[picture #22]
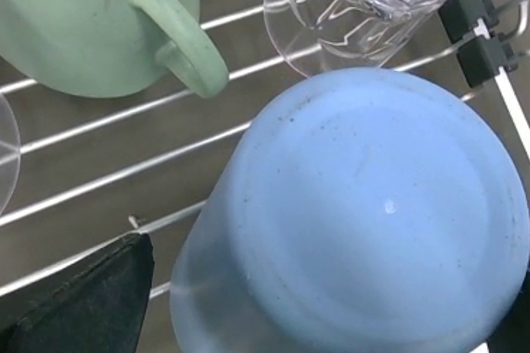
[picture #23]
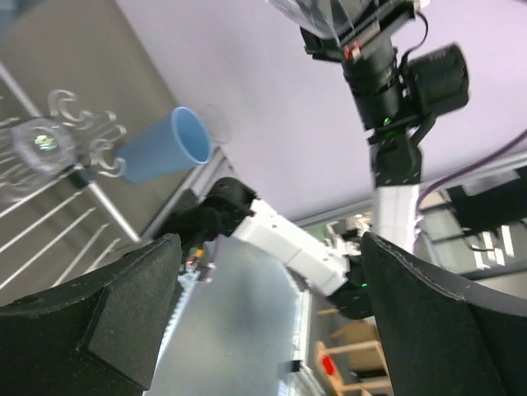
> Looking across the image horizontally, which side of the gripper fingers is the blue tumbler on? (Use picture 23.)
Left
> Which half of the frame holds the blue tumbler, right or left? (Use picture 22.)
Right
